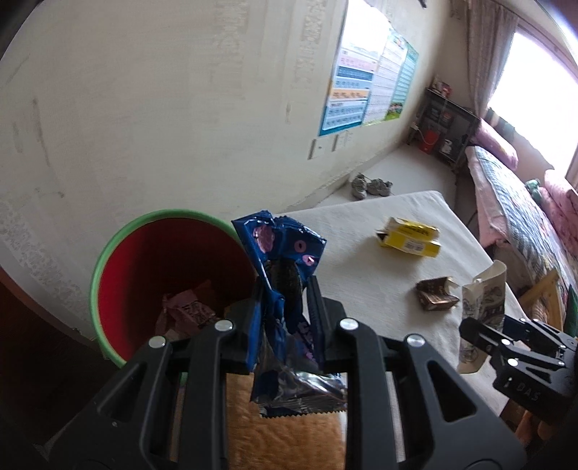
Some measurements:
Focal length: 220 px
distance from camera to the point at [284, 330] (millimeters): 102
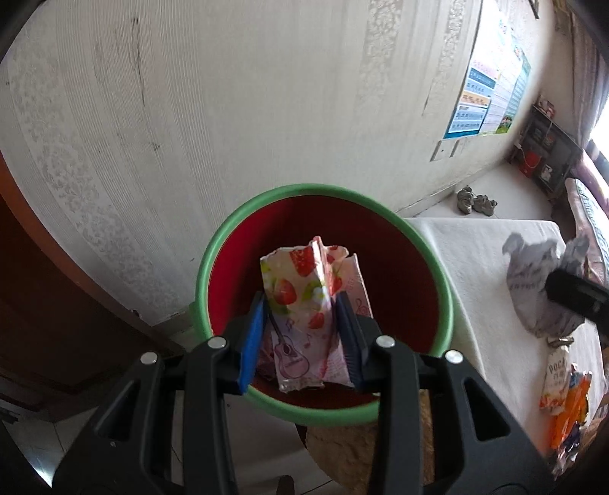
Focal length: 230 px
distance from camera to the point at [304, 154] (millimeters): 412
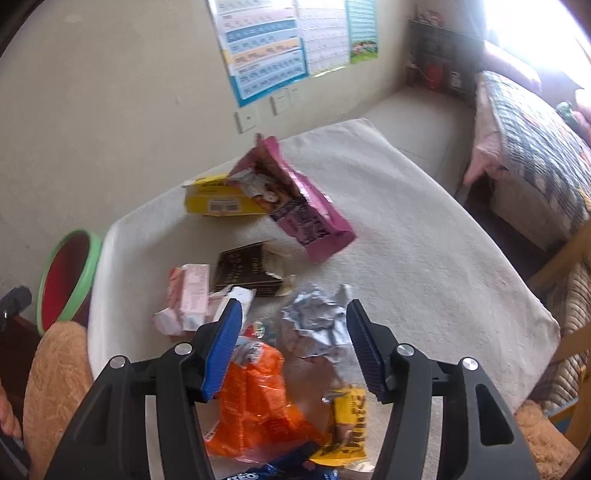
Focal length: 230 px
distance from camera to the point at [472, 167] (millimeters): 389
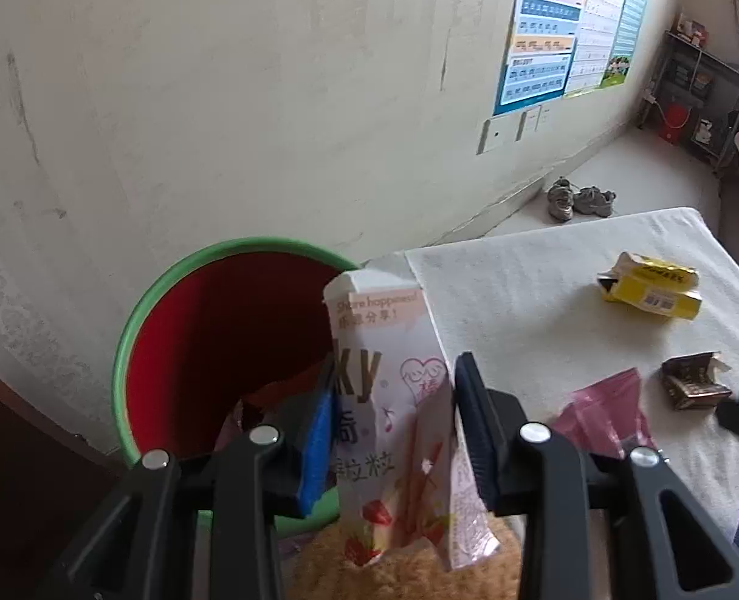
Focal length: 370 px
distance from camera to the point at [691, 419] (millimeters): 238
